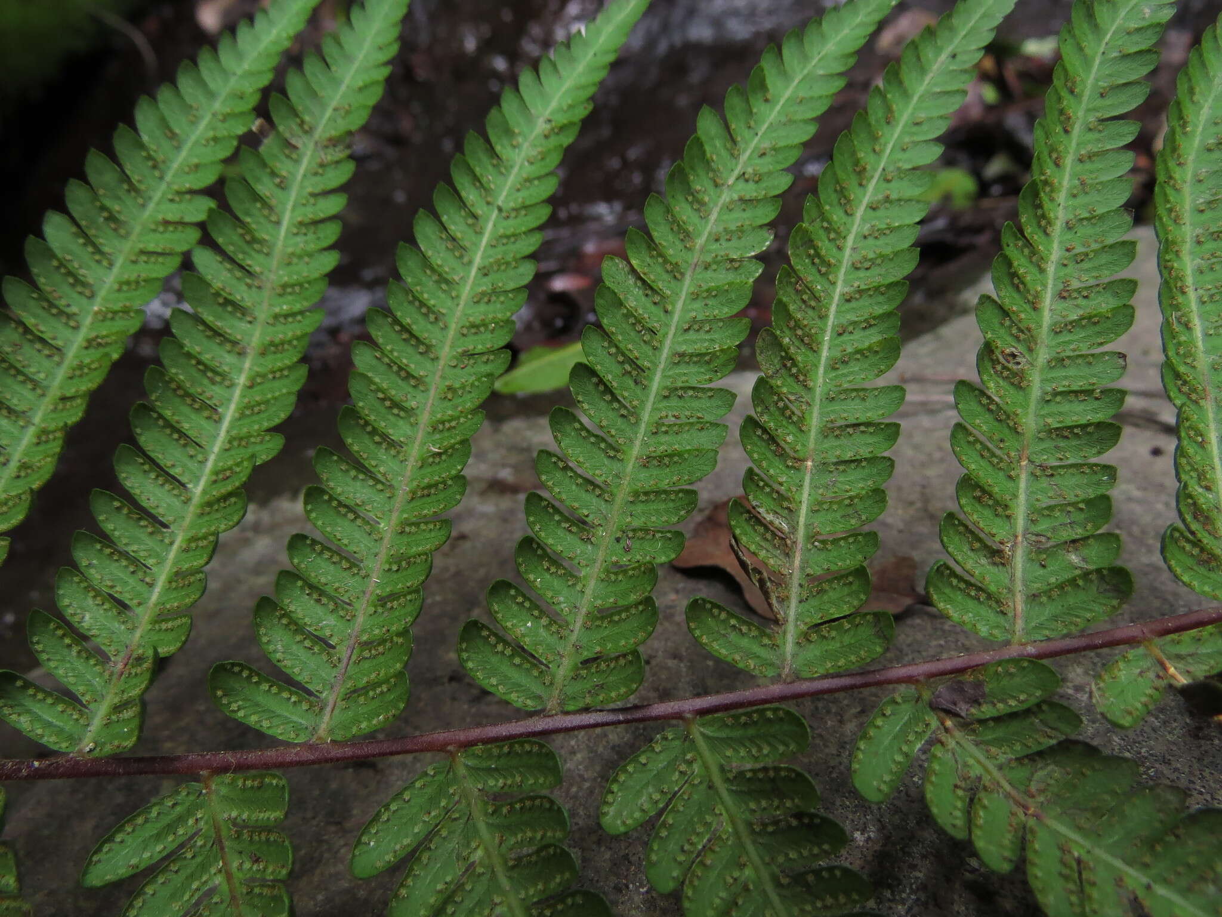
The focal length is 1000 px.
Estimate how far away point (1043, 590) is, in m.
0.116
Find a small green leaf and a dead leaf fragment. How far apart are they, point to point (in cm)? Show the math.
Small green leaf: pixel (889, 744), depth ≈ 10.9 cm
Dead leaf fragment: pixel (726, 562), depth ≈ 16.3 cm
Offset across the image ≈ 1.8 cm
Depth offset = 16.3 - 10.9 = 5.4 cm
Straight-line distance = √(offset across the image² + depth offset²) = √(1.8² + 5.4²) = 5.7 cm
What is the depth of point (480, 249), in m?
0.123
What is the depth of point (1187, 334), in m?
0.116
